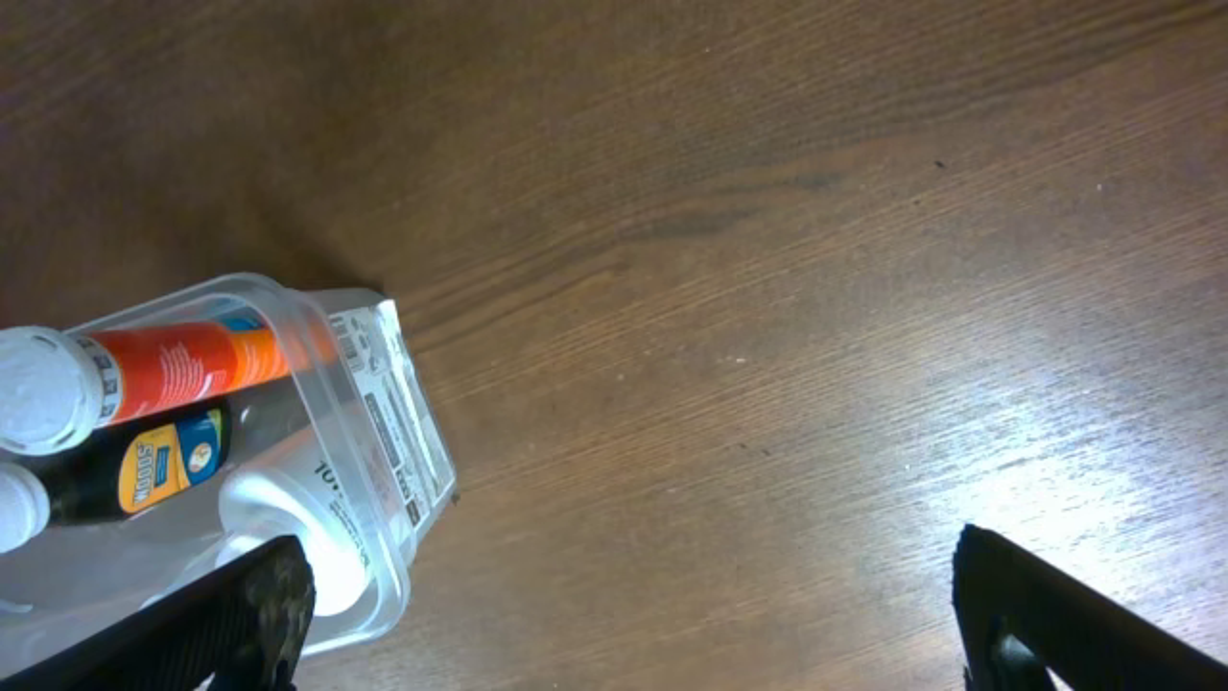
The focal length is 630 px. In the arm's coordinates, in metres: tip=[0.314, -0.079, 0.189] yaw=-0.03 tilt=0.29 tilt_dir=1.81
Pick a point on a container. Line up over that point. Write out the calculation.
Container: pixel (139, 555)
Where the gripper would land: (644, 354)
Gap right in the image ≈ -0.271 m
Gap up in the image ≈ -0.114 m
Image right, in the arm's axes = (cos(yaw), sin(yaw)) = (cos(-0.03), sin(-0.03)) = (1.000, -0.030)
Image up, in the arm's axes = (-sin(yaw), cos(yaw)) = (0.030, 1.000)
Move = gap right × image right + gap up × image up = -0.271 × (1.000, -0.030) + (-0.114) × (0.030, 1.000) = (-0.274, -0.106) m
Target = tip + move = (0.314, -0.079) + (-0.274, -0.106) = (0.040, -0.185) m
Distance to move = √((-0.274)² + (-0.106)²) = 0.294 m
Lined up already (within 0.02 m)? 0.294 ≥ 0.02, so no
